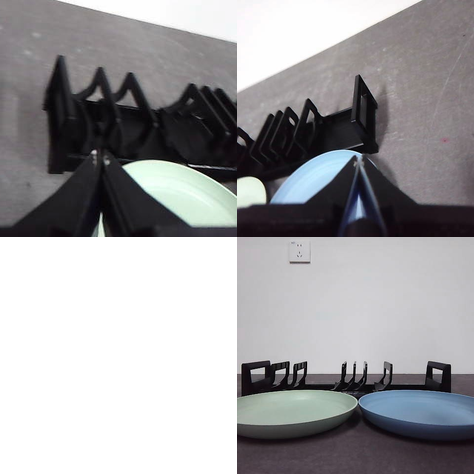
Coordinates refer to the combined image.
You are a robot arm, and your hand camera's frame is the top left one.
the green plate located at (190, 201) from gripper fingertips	29.2 cm
